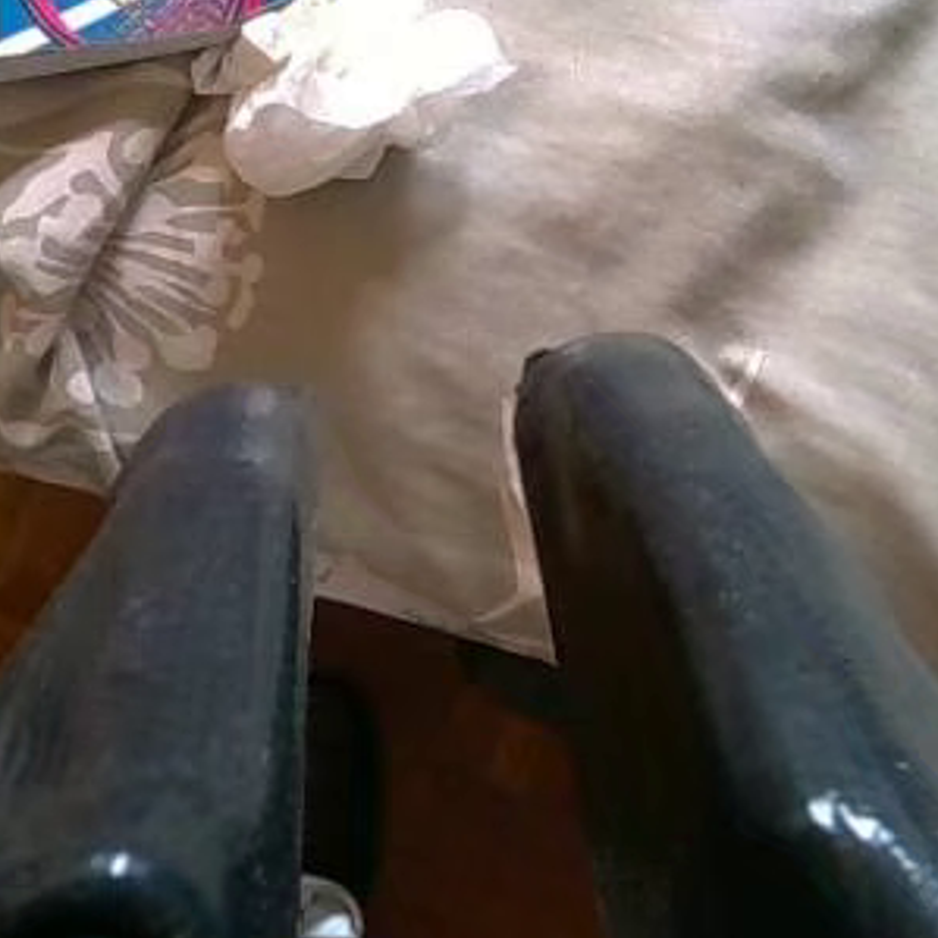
gripper aperture needed for the crumpled white tissue?
Answer: 1.2 inches
i need the depth for the crumpled white tissue
Answer: 7.8 inches
Could you tell me how long the crumpled white tissue is in the real world?
Answer: 1.7 inches
